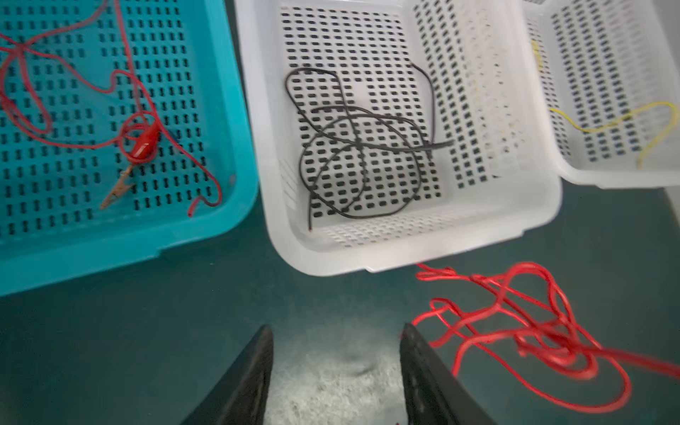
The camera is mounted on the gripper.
> Need to align with the small red alligator clip at pixel <145, 146>: what's my horizontal and vertical correction in millimeters? Answer in a sentence.
The horizontal and vertical correction to target the small red alligator clip at pixel <145, 146> is 176 mm to the left and 33 mm up.
> side-to-side offset of the white basket at pixel <492, 188> from fingertips
Answer in millimeters. Answer in a sentence.
I need to move sideways to line up with the white basket at pixel <492, 188>, and the move is 175 mm to the right.
> Sideways adjustment for the teal basket at pixel <53, 232> in millimeters? Answer in a sentence.
I need to move sideways to line up with the teal basket at pixel <53, 232>, and the move is 242 mm to the left.
> How far forward is the small red alligator clip at pixel <145, 146>, measured from the fingertips along where the gripper points in millimeters? Answer in a sentence.
Projected onto the approach axis, the distance from the fingertips to the small red alligator clip at pixel <145, 146> comes to 162 mm.
